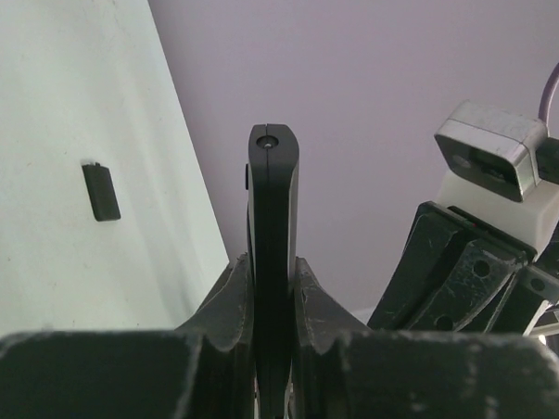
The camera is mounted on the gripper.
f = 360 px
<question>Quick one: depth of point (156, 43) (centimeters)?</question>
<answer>66.8</answer>
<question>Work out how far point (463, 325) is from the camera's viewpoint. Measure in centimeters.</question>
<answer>17.8</answer>
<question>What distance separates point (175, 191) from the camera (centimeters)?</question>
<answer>57.5</answer>
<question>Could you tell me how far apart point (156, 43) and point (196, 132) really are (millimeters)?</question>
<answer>193</answer>
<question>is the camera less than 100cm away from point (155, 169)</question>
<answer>Yes</answer>
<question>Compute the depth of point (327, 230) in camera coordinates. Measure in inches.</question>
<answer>32.3</answer>
